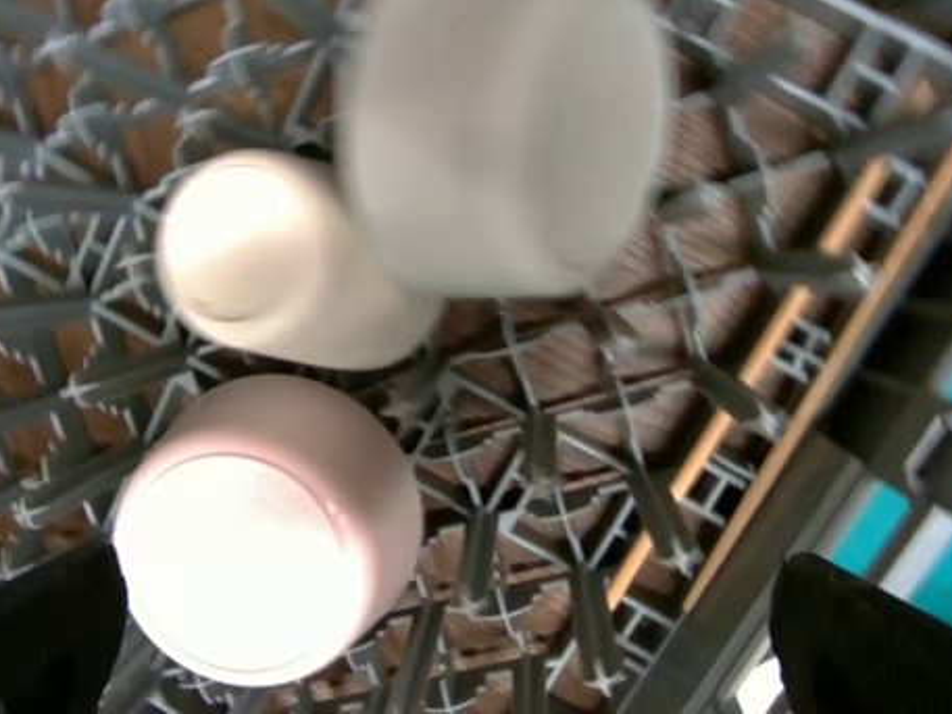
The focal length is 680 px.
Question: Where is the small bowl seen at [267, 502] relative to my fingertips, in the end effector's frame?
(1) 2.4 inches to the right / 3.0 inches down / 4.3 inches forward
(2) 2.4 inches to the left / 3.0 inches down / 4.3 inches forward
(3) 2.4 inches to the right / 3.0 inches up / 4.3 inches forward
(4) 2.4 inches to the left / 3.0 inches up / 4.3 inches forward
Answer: 2

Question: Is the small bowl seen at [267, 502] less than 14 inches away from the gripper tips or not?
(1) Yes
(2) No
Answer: 1

